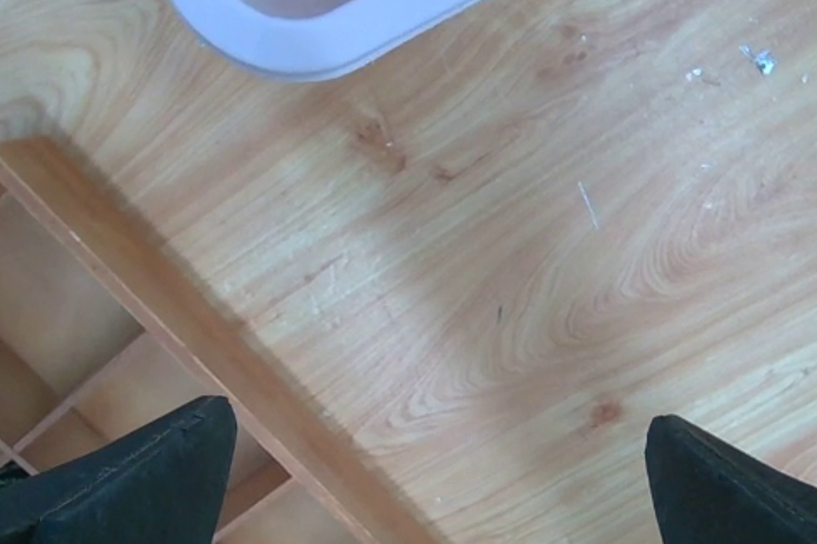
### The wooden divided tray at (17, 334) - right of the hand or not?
No.

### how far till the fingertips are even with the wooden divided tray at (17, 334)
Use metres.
0.123

